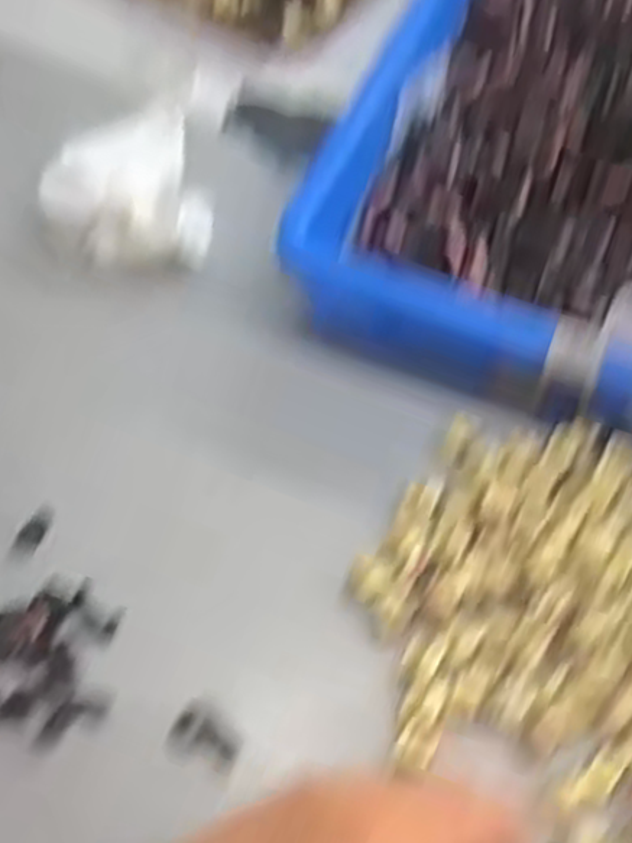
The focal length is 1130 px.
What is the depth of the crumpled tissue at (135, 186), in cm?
51.1
